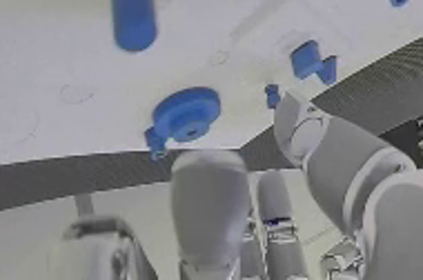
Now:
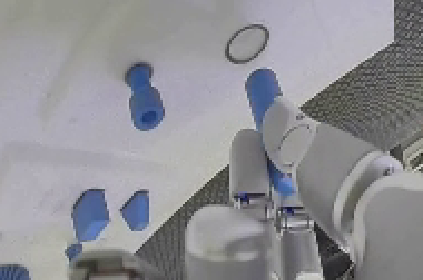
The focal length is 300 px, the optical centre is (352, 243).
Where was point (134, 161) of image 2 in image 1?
[346, 29]
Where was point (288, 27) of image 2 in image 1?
out of view
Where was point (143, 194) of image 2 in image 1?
[334, 58]
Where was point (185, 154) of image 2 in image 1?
[373, 37]
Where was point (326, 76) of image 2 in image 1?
out of view
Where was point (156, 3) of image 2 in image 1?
out of view
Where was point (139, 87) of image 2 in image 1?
out of view
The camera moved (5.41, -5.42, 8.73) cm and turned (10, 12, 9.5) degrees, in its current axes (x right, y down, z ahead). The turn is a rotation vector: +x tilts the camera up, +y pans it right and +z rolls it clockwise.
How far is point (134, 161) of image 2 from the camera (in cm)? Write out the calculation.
In image 1: (346, 29)
Lens distortion: too large to triangulate
Depth: about 14.3 cm
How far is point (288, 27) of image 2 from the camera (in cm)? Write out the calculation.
In image 1: out of view, so can't triangulate
Depth: about 13.5 cm
